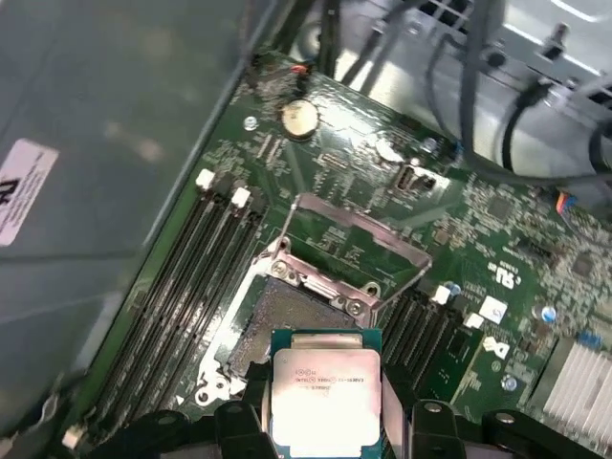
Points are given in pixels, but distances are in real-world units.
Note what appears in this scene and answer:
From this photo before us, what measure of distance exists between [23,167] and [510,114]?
24.4cm

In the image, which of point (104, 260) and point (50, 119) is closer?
point (50, 119)

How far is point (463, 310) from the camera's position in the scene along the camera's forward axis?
0.210 meters

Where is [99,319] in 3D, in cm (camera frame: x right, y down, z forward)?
(-10.8, 4.5, 19.7)

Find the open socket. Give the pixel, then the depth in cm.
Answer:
(288,320), 20.8 cm

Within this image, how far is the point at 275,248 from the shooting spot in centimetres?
21.0

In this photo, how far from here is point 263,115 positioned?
0.213 m

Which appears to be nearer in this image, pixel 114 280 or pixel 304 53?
pixel 114 280

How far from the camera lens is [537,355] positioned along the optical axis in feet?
0.699

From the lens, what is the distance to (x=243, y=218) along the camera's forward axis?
0.685 feet

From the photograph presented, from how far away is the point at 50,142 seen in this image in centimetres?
10.4

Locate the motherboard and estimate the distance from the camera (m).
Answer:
(497, 240), 0.215 m

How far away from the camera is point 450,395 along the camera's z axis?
18.0 cm

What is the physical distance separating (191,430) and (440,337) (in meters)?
0.152

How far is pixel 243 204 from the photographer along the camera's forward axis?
0.638ft

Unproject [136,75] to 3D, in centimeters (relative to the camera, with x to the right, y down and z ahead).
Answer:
(-5.7, -5.4, 12.6)

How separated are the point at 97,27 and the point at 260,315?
14.9 cm

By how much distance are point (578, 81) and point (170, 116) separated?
0.218 meters
